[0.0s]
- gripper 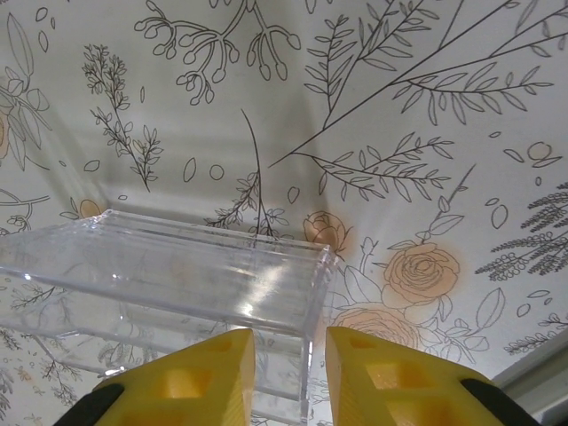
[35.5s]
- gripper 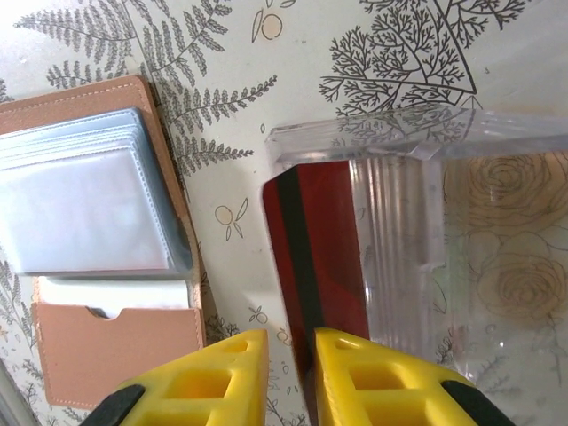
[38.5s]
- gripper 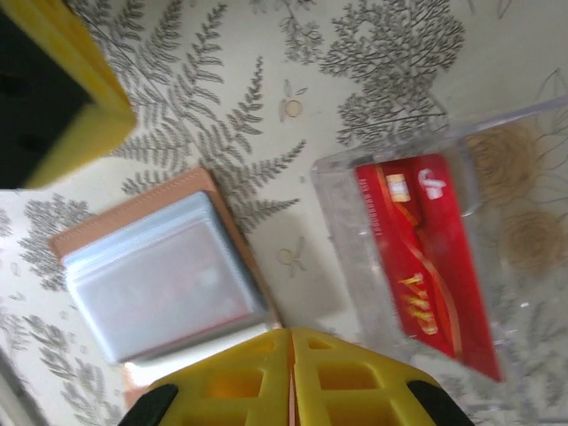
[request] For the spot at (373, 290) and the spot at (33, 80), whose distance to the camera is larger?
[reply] spot at (373, 290)
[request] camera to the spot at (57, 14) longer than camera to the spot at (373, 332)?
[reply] no
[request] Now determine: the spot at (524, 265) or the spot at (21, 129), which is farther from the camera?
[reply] spot at (524, 265)
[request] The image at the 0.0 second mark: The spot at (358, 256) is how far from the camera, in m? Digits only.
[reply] 0.135
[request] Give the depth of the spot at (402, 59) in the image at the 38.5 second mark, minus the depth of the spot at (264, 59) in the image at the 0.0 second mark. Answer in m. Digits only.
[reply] 0.042
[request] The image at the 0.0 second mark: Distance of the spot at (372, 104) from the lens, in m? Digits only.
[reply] 0.108
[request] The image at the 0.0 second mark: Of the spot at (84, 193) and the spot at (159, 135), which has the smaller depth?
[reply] spot at (159, 135)
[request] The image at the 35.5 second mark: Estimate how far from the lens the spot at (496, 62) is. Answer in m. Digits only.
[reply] 0.101
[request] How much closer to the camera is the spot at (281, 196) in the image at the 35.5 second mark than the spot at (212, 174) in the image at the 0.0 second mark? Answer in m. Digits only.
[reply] 0.052
